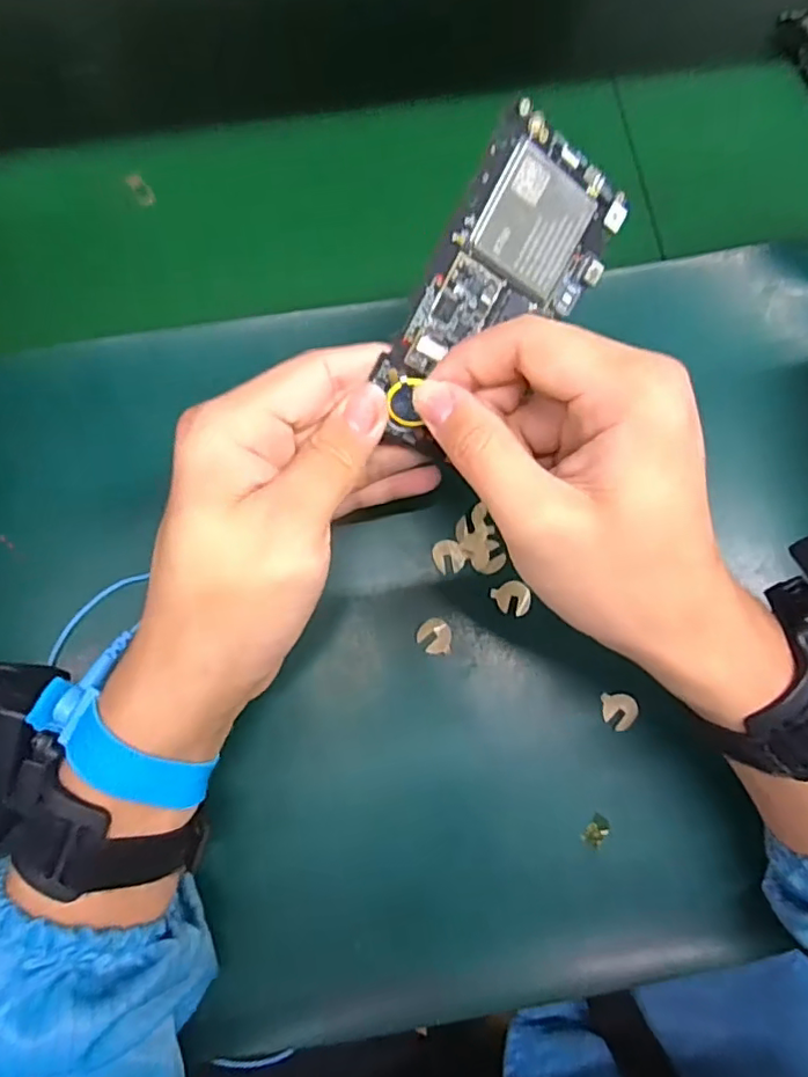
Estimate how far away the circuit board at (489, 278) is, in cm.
24.8
